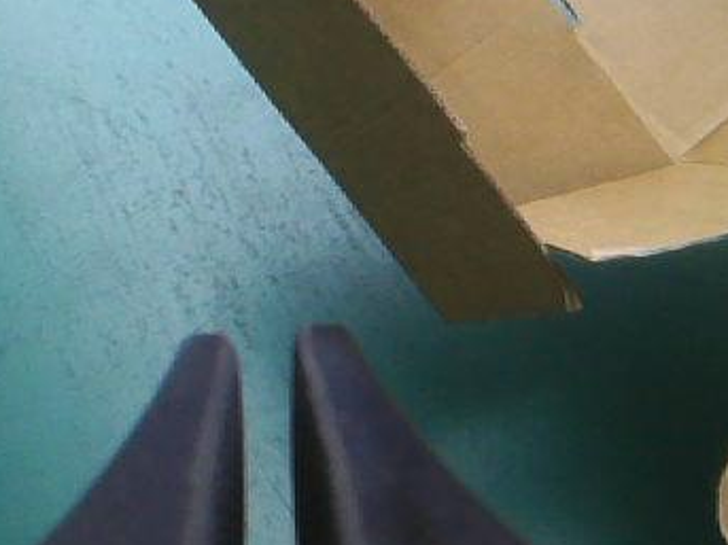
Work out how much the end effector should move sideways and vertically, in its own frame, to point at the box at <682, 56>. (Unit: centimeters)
You'd move 16.2 cm right and 4.2 cm down.
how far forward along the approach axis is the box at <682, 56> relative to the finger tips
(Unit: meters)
Roughly 0.279 m.
